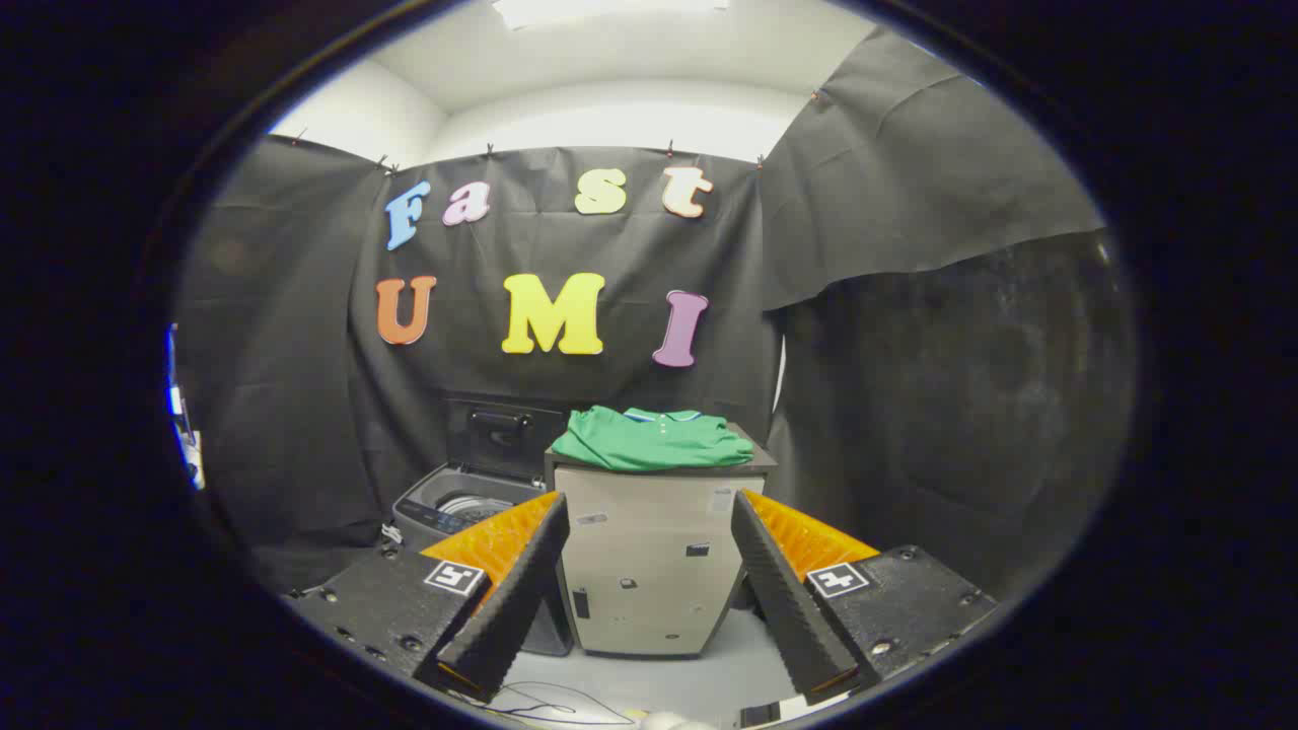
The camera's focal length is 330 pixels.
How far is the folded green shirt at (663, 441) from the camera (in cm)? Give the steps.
Actual size ~ 33.5 cm
Edge pixels: (558, 436), (755, 446)
Apparent size = sqrt((755 - 558)**2 + (446 - 436)**2) = 197 px
Distance = focal length * actual size / apparent size = 330 * 33.5 / 197 = 56.1 cm
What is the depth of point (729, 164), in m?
1.036
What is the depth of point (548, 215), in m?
1.016
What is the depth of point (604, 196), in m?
1.022
